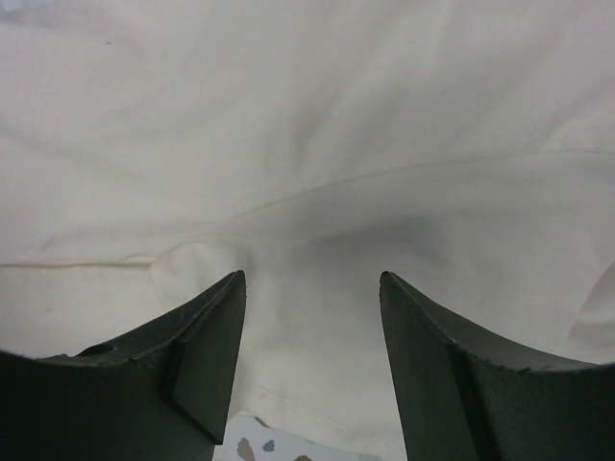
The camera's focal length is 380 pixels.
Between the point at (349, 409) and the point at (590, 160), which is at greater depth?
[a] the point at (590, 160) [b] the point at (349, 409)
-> [b]
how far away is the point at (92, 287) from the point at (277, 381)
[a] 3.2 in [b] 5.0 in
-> [b]
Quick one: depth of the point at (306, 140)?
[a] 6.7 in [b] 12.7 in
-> [a]
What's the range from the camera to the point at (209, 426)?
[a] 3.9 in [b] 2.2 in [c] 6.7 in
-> [a]
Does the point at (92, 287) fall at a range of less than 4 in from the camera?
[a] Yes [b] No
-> [b]
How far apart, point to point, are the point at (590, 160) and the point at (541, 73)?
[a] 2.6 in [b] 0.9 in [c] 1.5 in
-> [c]
